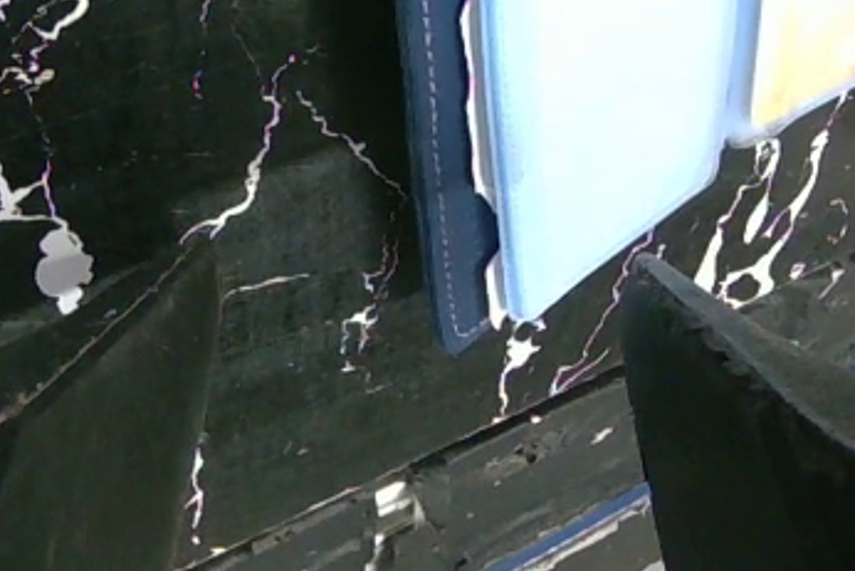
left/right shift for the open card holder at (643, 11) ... Right by 4.0 cm
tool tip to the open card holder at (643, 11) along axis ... 4.6 cm
